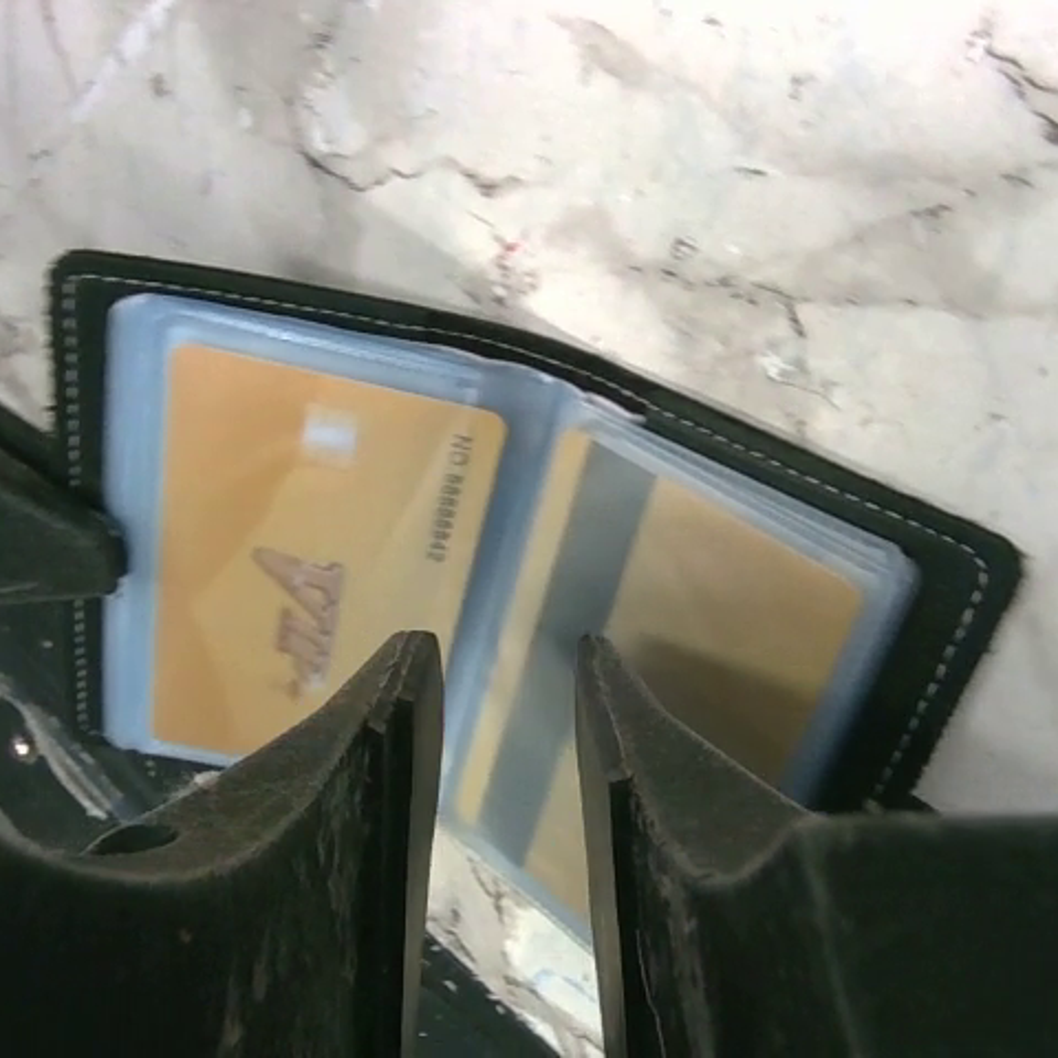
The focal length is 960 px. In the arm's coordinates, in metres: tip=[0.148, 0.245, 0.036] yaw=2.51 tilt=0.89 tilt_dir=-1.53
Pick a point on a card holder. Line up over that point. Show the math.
Card holder: pixel (796, 594)
Spot straight below the gripper: (554, 635)
Gap right in the picture ≈ 0.040 m
Gap up in the picture ≈ 0.013 m
Picture right, in the arm's axes = (cos(yaw), sin(yaw)) = (cos(2.51), sin(2.51)) = (-0.807, 0.590)
Picture up, in the arm's axes = (-sin(yaw), cos(yaw)) = (-0.590, -0.807)
Move = gap right * picture right + gap up * picture up = 0.040 * (-0.807, 0.590) + 0.013 * (-0.590, -0.807) = (-0.040, 0.013) m
Target = tip + move = (0.148, 0.245) + (-0.040, 0.013) = (0.108, 0.258) m
Distance to move = sqrt((-0.040)^2 + 0.013^2) = 0.042 m
Lined up before the move (within 0.02 m)? 0.042 >= 0.02, so no
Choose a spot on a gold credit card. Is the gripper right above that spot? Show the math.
Gold credit card: pixel (329, 472)
Spot straight below the gripper: (554, 635)
Gap right in the picture ≈ -0.032 m
Gap up in the picture ≈ 0.027 m
Picture right, in the arm's axes = (cos(yaw), sin(yaw)) = (cos(2.51), sin(2.51)) = (-0.807, 0.590)
Picture up, in the arm's axes = (-sin(yaw), cos(yaw)) = (-0.590, -0.807)
Move = gap right * picture right + gap up * picture up = -0.032 * (-0.807, 0.590) + 0.027 * (-0.590, -0.807) = (0.010, -0.041) m
Target = tip + move = (0.148, 0.245) + (0.010, -0.041) = (0.158, 0.204) m
Distance to move = sqrt(0.010^2 + (-0.041)^2) = 0.042 m
Lined up (within 0.02 m)? 0.042 >= 0.02, so no
